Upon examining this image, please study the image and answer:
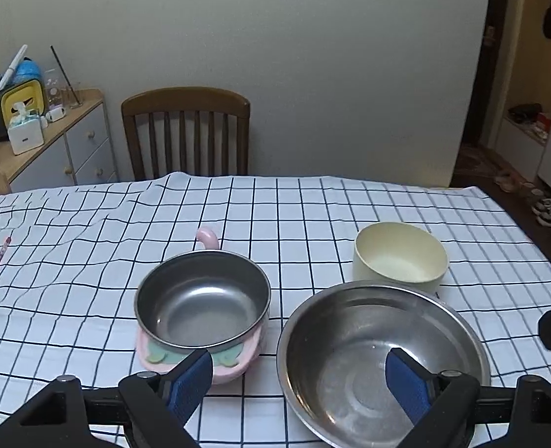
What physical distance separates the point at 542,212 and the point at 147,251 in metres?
2.425

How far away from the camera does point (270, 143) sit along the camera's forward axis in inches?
50.09

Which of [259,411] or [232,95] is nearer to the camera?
[259,411]

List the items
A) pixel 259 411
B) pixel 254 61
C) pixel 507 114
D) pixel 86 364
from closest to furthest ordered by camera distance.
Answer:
1. pixel 259 411
2. pixel 86 364
3. pixel 254 61
4. pixel 507 114

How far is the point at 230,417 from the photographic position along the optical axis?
0.291m

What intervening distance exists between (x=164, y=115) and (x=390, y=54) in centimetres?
77.4

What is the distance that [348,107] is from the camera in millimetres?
1198

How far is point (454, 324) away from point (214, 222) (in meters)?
0.356

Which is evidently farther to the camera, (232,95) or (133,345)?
(232,95)

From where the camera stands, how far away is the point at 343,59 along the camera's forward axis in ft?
3.623

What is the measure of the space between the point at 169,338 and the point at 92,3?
3.803ft

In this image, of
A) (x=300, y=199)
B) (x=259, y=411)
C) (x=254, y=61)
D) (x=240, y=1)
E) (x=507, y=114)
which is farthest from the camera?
(x=507, y=114)

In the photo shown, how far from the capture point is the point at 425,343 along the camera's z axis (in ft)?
1.098

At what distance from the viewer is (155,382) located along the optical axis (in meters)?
0.095

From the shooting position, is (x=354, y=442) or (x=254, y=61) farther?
(x=254, y=61)

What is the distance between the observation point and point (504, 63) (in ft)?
7.830

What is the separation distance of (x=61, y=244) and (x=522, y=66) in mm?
3208

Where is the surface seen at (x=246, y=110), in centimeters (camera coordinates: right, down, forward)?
(-8.9, -34.1, 106.3)

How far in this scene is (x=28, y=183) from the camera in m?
0.721

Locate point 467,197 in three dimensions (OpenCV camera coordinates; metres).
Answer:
(0.359, -0.058, 0.630)

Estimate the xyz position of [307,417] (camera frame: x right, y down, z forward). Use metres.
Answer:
(0.022, 0.139, 0.239)

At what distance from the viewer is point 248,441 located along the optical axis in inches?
10.71

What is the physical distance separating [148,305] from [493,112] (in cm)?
322.8
